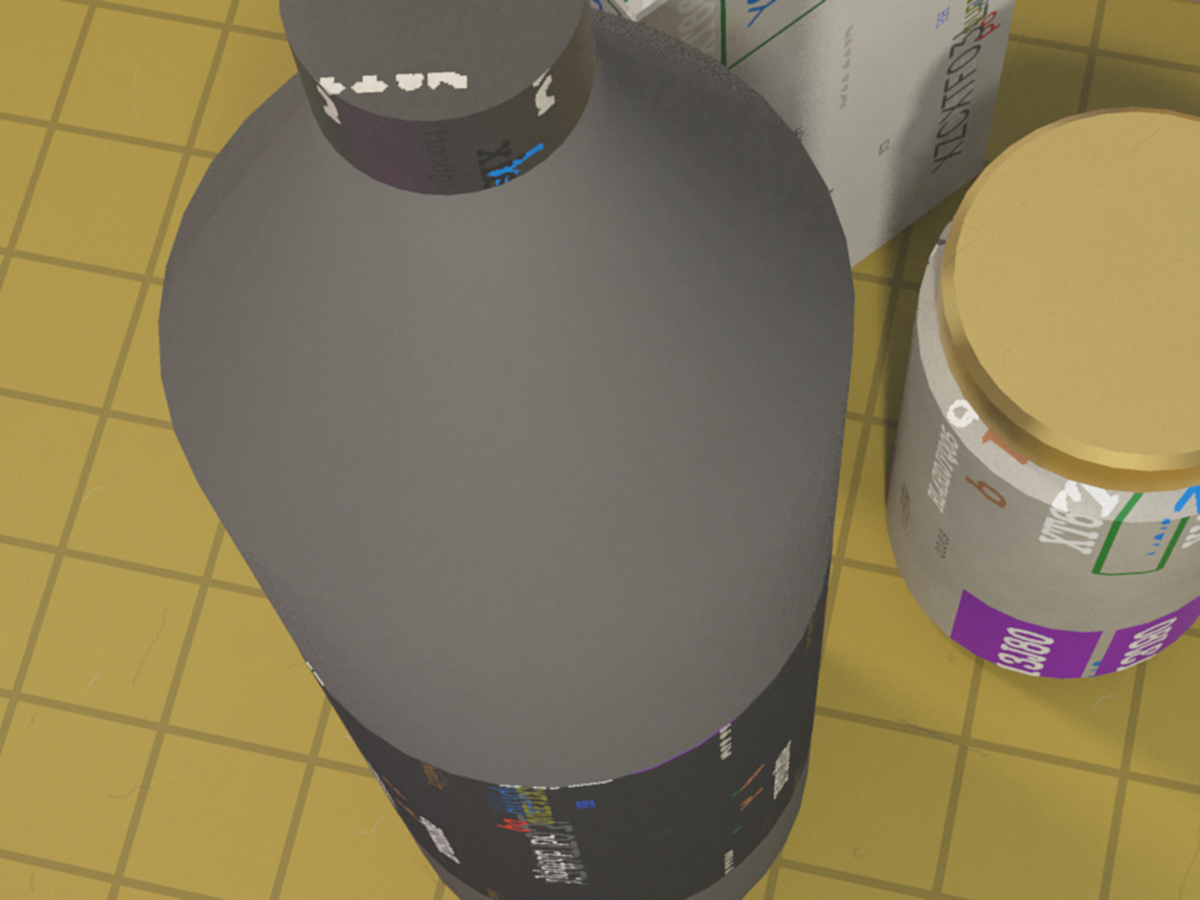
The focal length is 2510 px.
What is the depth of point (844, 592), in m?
0.54
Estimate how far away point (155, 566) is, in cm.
55.3
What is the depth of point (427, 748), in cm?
36.4
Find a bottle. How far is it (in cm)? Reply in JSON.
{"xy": [530, 430], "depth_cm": 27.9}
